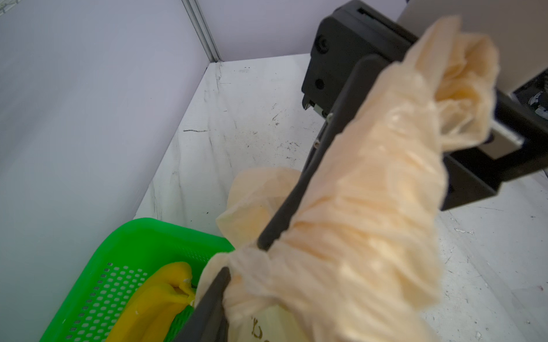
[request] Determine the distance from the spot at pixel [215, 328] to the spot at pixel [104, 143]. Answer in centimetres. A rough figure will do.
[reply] 44 cm
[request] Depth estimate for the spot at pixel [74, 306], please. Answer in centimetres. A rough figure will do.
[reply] 25 cm
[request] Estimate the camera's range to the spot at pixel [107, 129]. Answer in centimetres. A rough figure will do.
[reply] 37 cm
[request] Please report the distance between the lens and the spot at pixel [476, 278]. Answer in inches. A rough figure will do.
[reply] 10 in
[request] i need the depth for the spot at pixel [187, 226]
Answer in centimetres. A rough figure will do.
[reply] 38 cm
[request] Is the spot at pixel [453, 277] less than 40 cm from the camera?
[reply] yep
